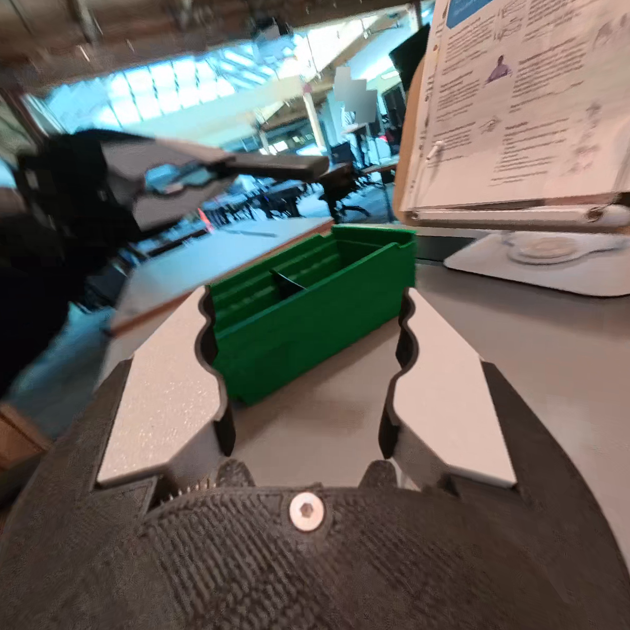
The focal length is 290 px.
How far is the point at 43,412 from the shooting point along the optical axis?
2.237 metres

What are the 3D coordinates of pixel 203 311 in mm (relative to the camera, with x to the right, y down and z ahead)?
(-42, -1, 107)

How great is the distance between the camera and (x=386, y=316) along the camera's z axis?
0.384m

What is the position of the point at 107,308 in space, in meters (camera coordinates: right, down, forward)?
(-3.267, -0.092, 4.450)

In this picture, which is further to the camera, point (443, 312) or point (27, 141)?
point (27, 141)

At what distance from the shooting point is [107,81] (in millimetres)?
4236

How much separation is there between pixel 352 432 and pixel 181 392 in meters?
0.218

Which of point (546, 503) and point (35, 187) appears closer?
point (546, 503)

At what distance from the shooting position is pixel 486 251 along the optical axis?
0.464 m

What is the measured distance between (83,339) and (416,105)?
4440mm

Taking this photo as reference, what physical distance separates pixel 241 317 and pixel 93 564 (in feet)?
1.511

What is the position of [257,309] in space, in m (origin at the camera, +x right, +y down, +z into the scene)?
(-0.100, -0.010, 0.502)

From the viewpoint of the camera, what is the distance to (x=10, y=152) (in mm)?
4605

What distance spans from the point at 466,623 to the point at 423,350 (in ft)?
0.199

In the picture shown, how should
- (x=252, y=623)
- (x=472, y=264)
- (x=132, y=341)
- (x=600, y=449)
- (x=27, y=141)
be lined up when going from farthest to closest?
(x=27, y=141) > (x=132, y=341) > (x=472, y=264) > (x=600, y=449) > (x=252, y=623)

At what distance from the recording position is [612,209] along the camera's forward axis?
23.5 centimetres

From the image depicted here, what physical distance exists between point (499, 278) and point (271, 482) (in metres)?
0.373

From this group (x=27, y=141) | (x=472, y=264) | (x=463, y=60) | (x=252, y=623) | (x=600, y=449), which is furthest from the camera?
(x=27, y=141)

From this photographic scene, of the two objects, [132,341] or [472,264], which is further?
[132,341]

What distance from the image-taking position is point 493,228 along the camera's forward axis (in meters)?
0.327

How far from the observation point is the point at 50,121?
13.754ft

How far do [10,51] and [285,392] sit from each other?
588.4 cm

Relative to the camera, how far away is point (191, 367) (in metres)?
0.082
